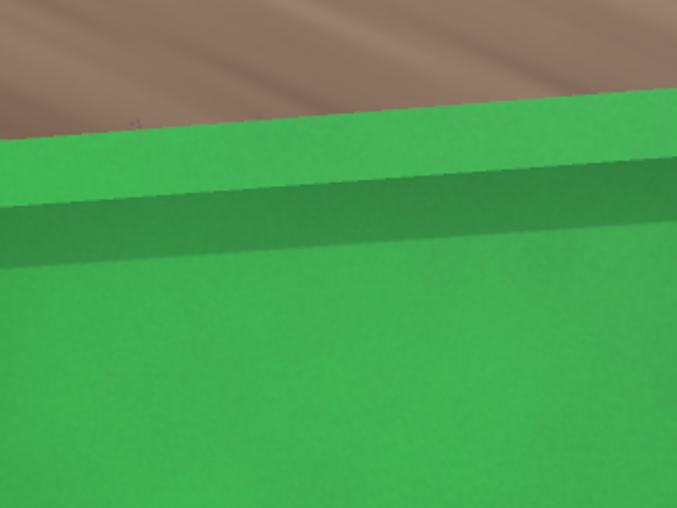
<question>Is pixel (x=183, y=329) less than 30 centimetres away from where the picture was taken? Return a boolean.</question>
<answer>True</answer>
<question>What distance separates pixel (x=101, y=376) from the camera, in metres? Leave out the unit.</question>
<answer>0.121</answer>
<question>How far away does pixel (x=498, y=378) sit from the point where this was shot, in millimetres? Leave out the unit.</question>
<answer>118</answer>
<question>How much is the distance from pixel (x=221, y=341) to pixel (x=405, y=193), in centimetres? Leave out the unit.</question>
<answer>2.9</answer>
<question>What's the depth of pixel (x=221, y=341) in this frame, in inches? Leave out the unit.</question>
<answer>4.7</answer>
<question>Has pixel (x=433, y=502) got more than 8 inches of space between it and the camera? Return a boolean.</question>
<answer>False</answer>
